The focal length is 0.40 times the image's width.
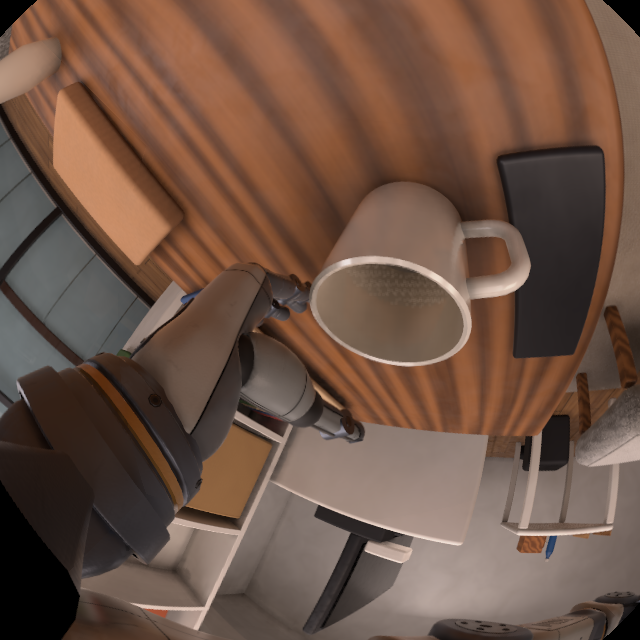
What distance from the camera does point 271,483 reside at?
279.3 centimetres

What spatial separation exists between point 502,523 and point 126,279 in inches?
134.60

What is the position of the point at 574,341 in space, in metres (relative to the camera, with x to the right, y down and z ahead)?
(0.257, 0.022, 0.168)

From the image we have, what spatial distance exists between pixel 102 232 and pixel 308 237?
6.380ft

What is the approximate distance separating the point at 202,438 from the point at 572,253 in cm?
23.9

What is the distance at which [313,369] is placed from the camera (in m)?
0.479

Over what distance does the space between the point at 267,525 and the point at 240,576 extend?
3.100ft

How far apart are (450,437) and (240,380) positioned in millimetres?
818

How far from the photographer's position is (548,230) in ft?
0.385

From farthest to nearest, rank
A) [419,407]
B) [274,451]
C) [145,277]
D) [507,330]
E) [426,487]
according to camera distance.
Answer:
1. [145,277]
2. [274,451]
3. [426,487]
4. [419,407]
5. [507,330]

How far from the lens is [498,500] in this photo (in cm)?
171.4

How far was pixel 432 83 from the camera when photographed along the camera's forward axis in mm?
92

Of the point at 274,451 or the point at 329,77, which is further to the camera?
the point at 274,451

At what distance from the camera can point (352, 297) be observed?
183 mm

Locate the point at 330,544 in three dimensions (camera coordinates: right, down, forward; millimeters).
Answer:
(126, 2701, 2266)

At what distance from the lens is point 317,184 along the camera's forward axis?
0.180 metres

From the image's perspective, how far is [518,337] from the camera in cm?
20.3

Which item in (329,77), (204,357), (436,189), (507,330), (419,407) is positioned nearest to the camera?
(204,357)

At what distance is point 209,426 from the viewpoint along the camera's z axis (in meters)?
0.070

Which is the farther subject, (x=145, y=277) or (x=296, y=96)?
(x=145, y=277)

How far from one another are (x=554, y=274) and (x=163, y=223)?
1.214 ft

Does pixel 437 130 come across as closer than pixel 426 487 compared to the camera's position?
Yes

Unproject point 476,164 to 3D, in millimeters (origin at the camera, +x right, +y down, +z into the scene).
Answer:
(99, -98, 120)
